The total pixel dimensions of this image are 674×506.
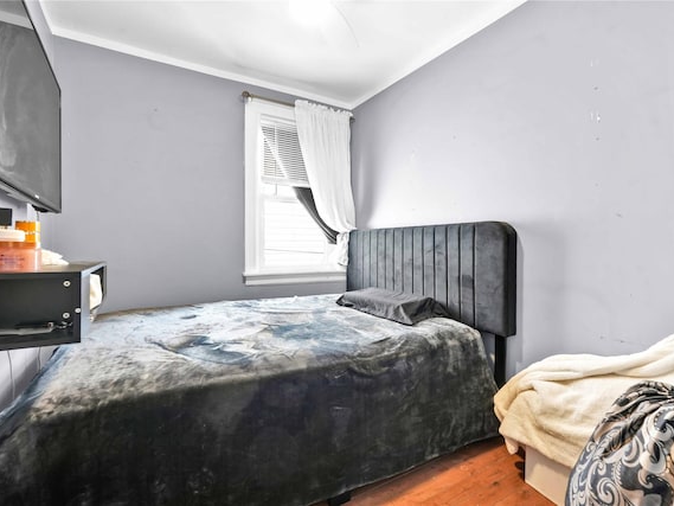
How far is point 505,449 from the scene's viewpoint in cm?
176

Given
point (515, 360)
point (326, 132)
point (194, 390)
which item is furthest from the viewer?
point (326, 132)

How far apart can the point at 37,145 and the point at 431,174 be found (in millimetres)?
2301

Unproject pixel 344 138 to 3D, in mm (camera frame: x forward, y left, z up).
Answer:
(3259, -72, 1164)

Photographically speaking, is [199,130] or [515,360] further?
[199,130]

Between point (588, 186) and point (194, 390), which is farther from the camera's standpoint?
point (588, 186)

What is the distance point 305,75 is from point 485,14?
4.72ft

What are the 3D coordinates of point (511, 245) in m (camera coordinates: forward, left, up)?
(1.86, -1.00, 0.04)

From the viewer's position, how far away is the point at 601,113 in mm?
1549

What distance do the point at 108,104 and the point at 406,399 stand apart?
2.83 meters

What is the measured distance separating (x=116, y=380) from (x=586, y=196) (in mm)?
2194

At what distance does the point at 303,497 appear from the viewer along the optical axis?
1286 mm

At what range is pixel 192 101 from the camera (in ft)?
8.71

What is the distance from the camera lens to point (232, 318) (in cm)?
205

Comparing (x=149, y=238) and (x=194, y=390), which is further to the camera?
(x=149, y=238)

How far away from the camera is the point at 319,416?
4.34 feet

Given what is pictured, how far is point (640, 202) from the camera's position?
143 cm

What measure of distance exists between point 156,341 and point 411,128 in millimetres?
2370

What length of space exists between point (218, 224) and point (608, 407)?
2711 millimetres

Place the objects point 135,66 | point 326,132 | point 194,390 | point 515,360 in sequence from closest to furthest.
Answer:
point 194,390 < point 515,360 < point 135,66 < point 326,132

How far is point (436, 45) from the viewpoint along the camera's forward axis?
237 centimetres

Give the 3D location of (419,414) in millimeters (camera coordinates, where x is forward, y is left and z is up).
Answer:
(1571, -404, -785)

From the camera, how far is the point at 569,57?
1674 millimetres
